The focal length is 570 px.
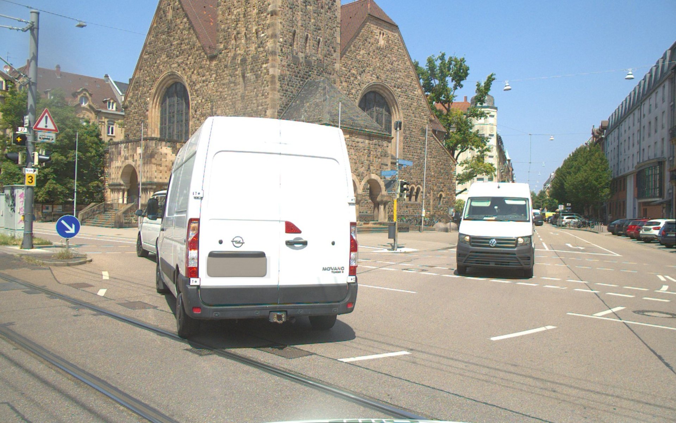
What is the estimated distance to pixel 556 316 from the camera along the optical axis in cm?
894

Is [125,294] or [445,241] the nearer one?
[125,294]

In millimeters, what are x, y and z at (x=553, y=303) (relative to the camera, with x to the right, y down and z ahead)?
(3742, 1625, 10146)

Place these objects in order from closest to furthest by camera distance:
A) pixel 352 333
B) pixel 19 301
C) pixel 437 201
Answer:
pixel 352 333 < pixel 19 301 < pixel 437 201

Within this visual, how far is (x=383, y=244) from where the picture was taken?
96.6 ft

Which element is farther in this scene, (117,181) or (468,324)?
(117,181)

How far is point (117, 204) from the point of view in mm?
48818

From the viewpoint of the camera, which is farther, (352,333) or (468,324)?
(468,324)

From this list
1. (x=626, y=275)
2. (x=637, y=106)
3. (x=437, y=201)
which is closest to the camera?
(x=626, y=275)

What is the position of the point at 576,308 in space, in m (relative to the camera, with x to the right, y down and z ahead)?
(3.96, 1.63, 9.66)

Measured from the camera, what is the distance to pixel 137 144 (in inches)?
1838

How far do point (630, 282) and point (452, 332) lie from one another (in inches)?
358

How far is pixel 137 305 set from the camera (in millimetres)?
8979

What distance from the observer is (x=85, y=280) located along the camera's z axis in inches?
468

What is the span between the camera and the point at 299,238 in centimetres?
628

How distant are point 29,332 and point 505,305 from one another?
7268 millimetres

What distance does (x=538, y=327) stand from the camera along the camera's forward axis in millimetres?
7968

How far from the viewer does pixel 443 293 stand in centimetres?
1141

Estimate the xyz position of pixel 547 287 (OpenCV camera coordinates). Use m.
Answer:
(4.49, 1.68, 12.55)

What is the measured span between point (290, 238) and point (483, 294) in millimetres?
6094

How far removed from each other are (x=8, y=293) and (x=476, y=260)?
34.9 feet

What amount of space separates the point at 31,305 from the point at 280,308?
16.1ft

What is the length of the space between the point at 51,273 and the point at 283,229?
359 inches
